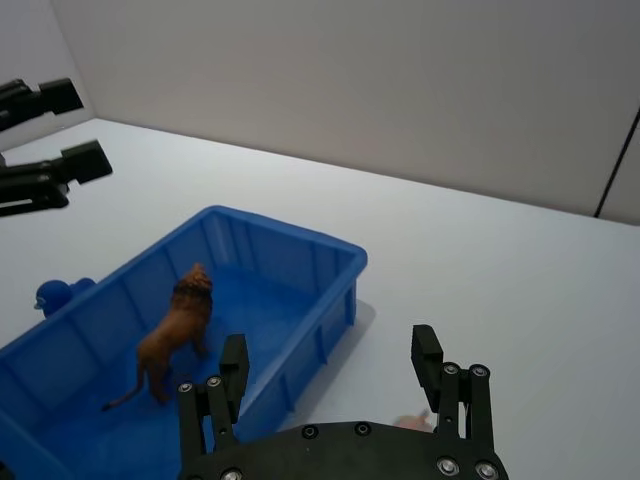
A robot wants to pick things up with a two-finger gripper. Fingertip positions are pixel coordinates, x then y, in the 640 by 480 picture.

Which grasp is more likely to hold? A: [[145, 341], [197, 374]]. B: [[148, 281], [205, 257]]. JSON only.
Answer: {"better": "A", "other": "misses"}

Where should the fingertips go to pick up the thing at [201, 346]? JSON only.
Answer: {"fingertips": [[164, 300], [214, 347]]}

